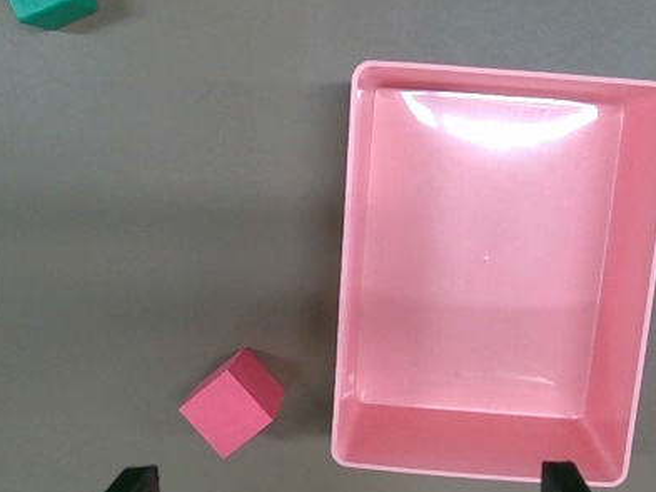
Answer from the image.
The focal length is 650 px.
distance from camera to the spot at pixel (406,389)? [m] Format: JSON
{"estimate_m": 0.612}
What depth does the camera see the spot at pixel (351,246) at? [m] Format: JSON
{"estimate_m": 0.514}
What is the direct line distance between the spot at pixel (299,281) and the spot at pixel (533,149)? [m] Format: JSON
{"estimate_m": 0.243}
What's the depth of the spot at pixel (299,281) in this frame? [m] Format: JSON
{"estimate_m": 0.607}
